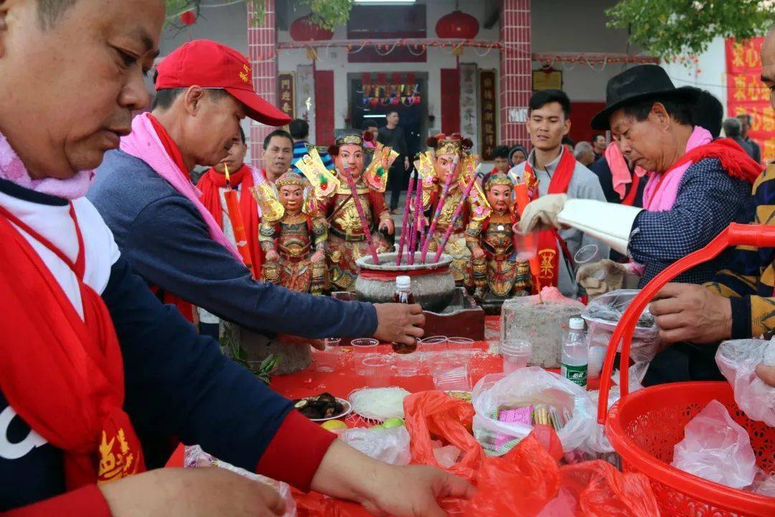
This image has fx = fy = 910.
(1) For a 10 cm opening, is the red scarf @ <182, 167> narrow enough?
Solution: no
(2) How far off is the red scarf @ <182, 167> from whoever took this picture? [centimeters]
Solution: 182.0 cm
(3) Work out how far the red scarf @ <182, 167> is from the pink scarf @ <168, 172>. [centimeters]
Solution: 6.6 cm
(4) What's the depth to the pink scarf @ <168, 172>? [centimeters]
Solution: 175.6 cm
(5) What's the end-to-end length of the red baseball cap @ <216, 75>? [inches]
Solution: 10.6 in
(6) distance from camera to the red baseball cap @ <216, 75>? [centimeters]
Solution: 177.7 cm
